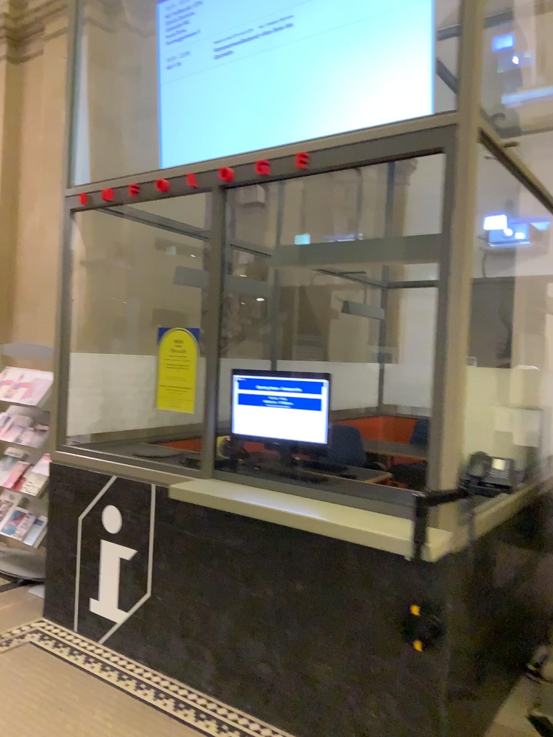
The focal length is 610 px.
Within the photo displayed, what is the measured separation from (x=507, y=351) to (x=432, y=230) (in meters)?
0.66

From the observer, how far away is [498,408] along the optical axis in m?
2.81

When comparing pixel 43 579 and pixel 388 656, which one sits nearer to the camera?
pixel 388 656

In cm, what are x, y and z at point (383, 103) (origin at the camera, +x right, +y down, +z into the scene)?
(51, -121, 288)

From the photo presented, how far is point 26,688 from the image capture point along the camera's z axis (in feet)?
9.22

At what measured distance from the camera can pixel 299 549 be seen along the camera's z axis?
258cm

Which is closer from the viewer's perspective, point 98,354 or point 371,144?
point 371,144

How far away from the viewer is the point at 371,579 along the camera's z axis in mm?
2387

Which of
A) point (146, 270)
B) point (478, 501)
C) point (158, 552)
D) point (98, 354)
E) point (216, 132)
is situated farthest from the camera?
point (146, 270)

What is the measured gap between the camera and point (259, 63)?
329 cm

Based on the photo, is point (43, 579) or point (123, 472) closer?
point (123, 472)

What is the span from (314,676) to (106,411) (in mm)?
2137

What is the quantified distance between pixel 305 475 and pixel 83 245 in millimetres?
2106

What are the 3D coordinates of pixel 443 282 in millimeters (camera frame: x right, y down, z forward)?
(612, -285, 2227)

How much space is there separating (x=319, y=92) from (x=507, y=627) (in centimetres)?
278

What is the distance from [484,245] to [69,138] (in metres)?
2.45

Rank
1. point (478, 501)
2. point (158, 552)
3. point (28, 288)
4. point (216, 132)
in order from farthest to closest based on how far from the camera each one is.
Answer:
point (28, 288) > point (216, 132) > point (158, 552) > point (478, 501)

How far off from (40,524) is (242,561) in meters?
2.17

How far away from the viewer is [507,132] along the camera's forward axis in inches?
112

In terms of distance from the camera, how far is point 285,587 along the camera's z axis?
2617mm

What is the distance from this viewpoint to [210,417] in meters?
2.95

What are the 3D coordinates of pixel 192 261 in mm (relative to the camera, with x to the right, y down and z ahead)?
(-610, -729, 4535)

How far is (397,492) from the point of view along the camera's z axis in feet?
8.43
